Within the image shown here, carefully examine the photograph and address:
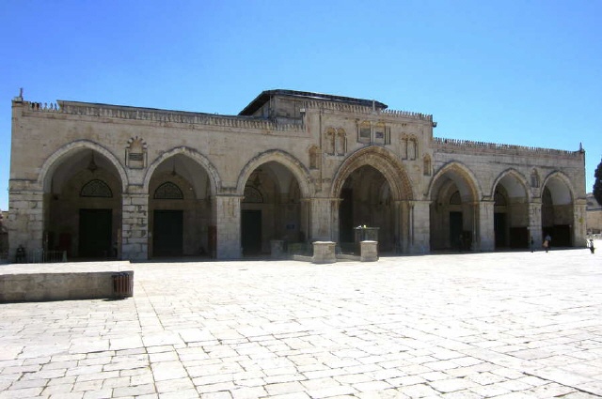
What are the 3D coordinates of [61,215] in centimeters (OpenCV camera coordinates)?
(-1202, 80, 2327)

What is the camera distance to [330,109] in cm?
2462

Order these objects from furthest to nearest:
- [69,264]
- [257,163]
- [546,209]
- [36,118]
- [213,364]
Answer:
[546,209] → [257,163] → [36,118] → [69,264] → [213,364]

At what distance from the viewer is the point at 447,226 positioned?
31.8 m

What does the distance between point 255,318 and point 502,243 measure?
29.1 meters

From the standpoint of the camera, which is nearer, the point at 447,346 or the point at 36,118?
the point at 447,346

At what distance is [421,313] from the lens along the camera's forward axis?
7.82 metres

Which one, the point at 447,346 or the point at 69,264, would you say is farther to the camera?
the point at 69,264

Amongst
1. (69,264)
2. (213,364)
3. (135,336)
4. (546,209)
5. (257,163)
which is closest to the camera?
(213,364)

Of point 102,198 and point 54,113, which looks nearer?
point 54,113

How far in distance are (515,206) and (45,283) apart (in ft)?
95.2

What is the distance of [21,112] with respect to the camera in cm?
1903

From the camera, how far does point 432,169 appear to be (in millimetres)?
26953

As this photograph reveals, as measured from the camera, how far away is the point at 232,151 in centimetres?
2238

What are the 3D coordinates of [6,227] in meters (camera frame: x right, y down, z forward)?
(-18.75, 1.79, 29.47)

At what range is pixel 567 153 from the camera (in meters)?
31.9

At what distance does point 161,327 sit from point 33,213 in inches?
596

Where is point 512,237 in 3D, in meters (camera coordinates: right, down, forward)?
(14.28, 2.61, 31.34)

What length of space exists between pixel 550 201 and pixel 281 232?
2016 cm

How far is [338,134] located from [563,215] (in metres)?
18.8

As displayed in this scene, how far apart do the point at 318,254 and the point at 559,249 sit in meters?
19.4

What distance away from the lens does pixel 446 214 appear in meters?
31.9

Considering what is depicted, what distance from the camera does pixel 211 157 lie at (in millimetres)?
21938
